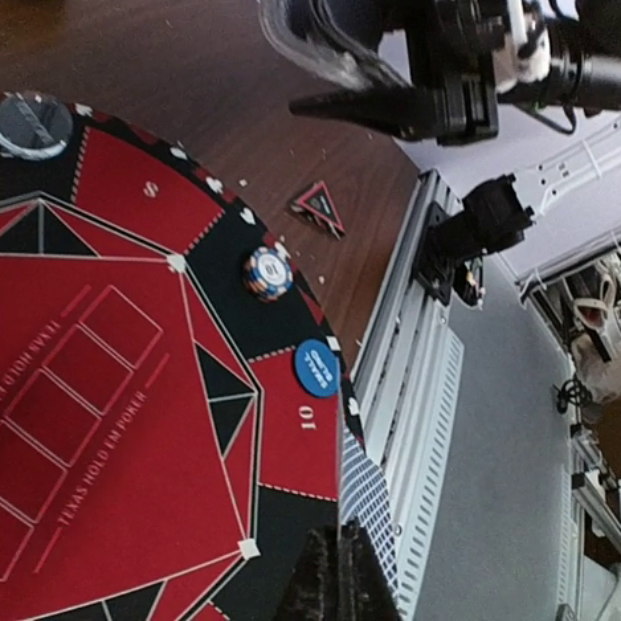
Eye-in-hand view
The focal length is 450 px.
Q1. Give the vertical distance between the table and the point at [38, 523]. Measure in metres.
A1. 0.00

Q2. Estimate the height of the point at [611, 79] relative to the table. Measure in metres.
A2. 0.29

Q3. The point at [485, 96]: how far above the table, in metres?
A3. 0.23

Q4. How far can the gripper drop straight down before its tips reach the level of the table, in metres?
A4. 0.18

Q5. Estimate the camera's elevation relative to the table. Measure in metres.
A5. 0.26

